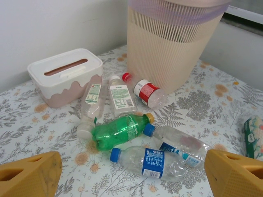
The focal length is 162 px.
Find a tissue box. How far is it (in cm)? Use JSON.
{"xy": [66, 69], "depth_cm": 45.1}
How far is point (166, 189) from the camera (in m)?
0.344
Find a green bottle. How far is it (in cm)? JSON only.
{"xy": [119, 132], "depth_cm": 36.8}
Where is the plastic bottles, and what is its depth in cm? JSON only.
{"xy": [158, 162], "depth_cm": 32.5}
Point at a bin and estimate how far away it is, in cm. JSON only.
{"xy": [164, 53], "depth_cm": 43.8}
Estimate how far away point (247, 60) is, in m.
0.735
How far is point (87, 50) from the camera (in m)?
0.527
